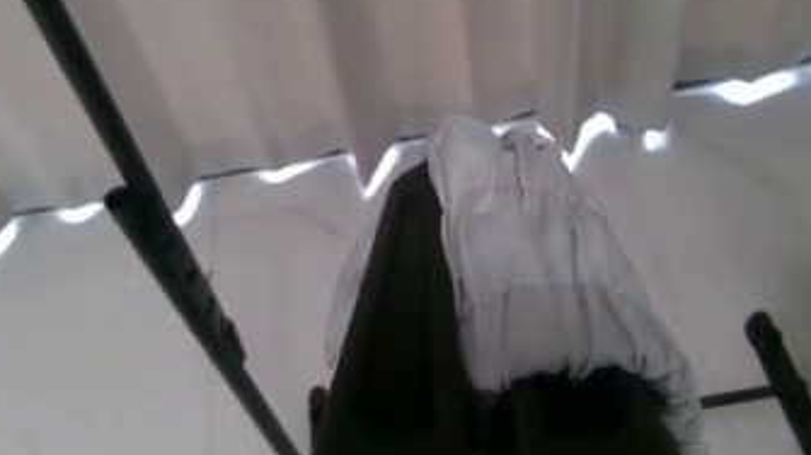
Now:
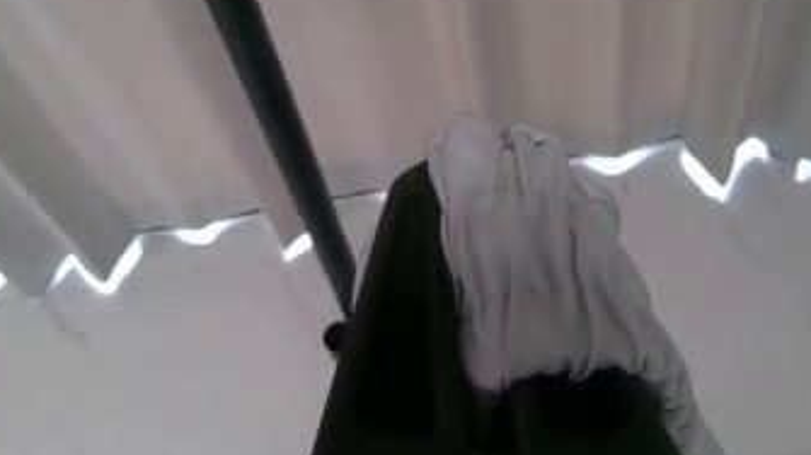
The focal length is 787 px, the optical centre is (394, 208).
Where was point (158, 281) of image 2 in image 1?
[33, 260]
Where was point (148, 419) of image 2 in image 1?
[17, 391]
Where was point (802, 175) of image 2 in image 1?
[650, 145]
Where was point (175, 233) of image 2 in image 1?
[55, 214]
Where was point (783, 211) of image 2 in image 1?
[629, 177]
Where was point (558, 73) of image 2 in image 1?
[411, 47]
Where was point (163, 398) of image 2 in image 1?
[33, 370]
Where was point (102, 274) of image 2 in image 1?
out of view
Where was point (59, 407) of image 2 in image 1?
out of view
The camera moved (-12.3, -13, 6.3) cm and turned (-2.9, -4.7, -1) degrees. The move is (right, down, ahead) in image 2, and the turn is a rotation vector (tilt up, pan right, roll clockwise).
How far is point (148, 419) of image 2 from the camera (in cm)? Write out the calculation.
Same point in image 1: (17, 391)
Lens distortion: small
Corrected for the turn = (17, 391) rotated by (2.9, 4.7, 1) degrees = (94, 338)
Disparity in y = 338 - 419 = -81 px
Pixels from centre = 338 - 208 = 130 px
Depth = (focal length * move down - pixels from centre * move ahead) / disparity = (787 * (-13) - 130 * 6.3) / (-81) = (-10231 - 819) / (-81) = -11050 / (-81) = 136.4 cm
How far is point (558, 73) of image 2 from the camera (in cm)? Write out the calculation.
Same point in image 1: (411, 47)
Lens distortion: small
Corrected for the turn = (411, 47) rotated by (2.9, 4.7, 1) degrees = (480, 5)
Disparity in x = 480 - 558 = -78 px
Pixels from centre = 480 - 394 = 86 px
Depth = (focal length * move right - pixels from centre * move ahead) / disparity = (787 * (-12.3) - 86 * 6.3) / (-78) = (-9680.1 - 541.8) / (-78) = -10221.9 / (-78) = 131.0 cm
